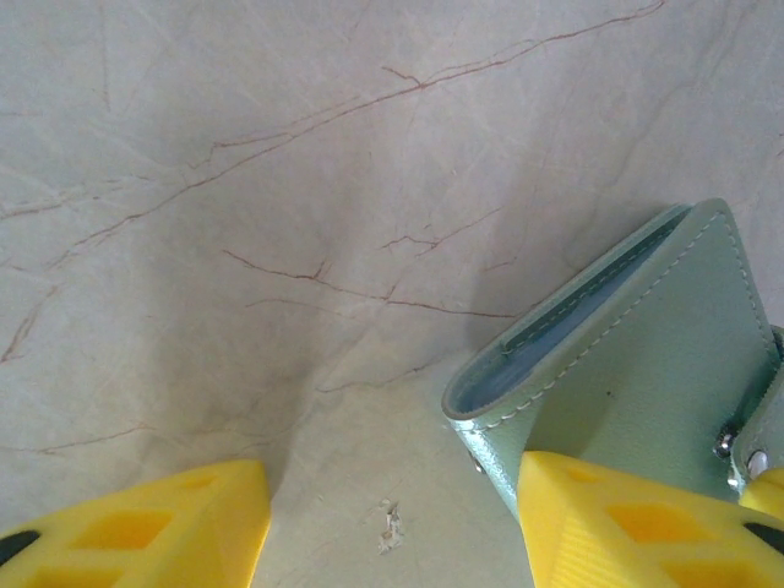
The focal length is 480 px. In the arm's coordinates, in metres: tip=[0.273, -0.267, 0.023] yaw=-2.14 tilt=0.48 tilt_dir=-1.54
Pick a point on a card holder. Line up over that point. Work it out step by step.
Card holder: pixel (637, 355)
Where the gripper would land: (373, 457)
Gap right in the image ≈ 0.048 m
Gap up in the image ≈ 0.021 m
Image right, in the arm's axes = (cos(yaw), sin(yaw)) = (cos(-2.14), sin(-2.14)) = (-0.539, -0.842)
Image up, in the arm's axes = (-sin(yaw), cos(yaw)) = (0.842, -0.539)
Move = gap right × image right + gap up × image up = 0.048 × (-0.539, -0.842) + 0.021 × (0.842, -0.539) = (-0.008, -0.052) m
Target = tip + move = (0.273, -0.267) + (-0.008, -0.052) = (0.265, -0.319) m
Distance to move = √((-0.008)² + (-0.052)²) = 0.053 m
Already lined up (within 0.02 m)? 0.053 ≥ 0.02, so no
